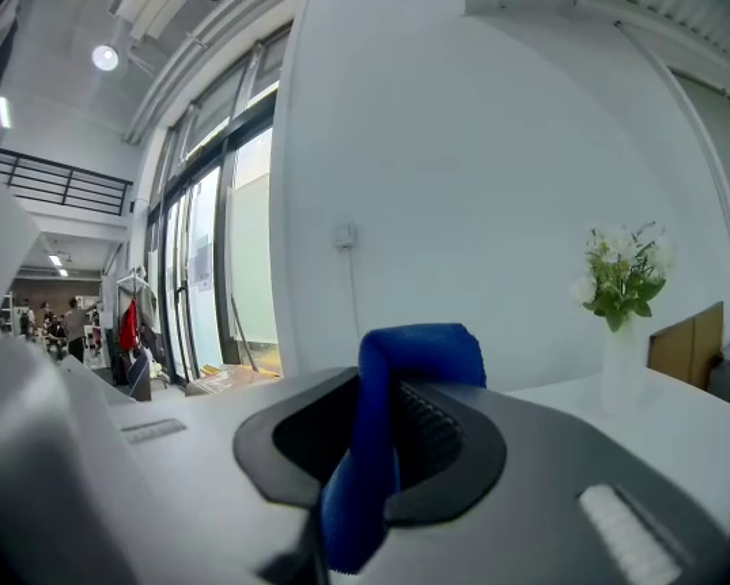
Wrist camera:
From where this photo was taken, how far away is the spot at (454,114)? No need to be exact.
0.53 m
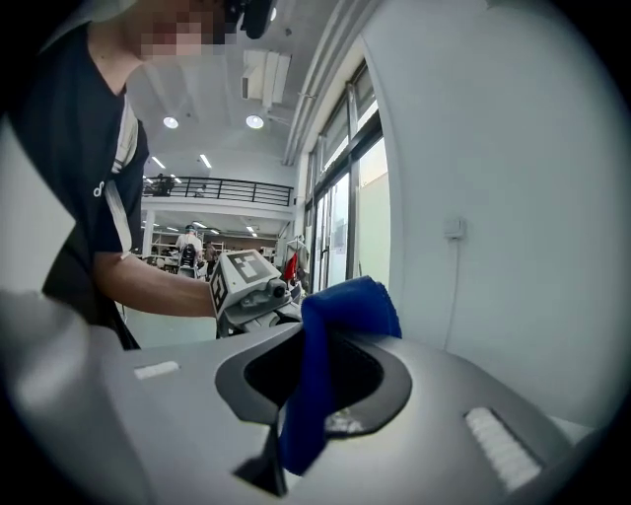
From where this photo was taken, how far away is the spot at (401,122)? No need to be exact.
0.70 m
